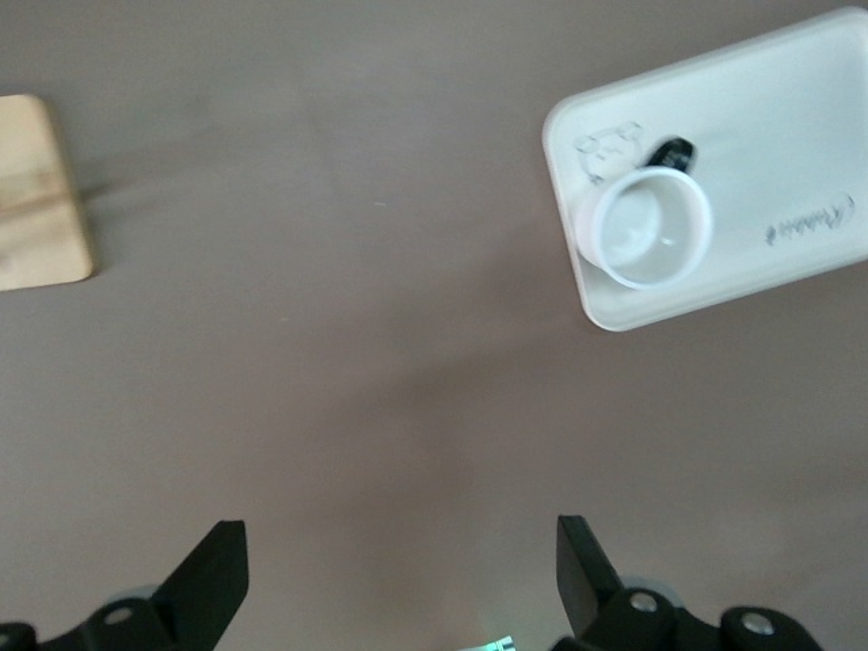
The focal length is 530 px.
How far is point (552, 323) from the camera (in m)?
0.518
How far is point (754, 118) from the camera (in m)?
0.474
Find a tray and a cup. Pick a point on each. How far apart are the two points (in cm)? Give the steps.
Tray: pixel (769, 107), depth ≈ 47.2 cm
Cup: pixel (643, 224), depth ≈ 49.5 cm
Gap across the image ≈ 14.7 cm
Depth gap = 49.5 - 47.2 = 2.3 cm
Distance = √(gap across the image² + depth gap²) = √(14.7² + 2.3²) = 14.9 cm
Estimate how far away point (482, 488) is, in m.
0.562
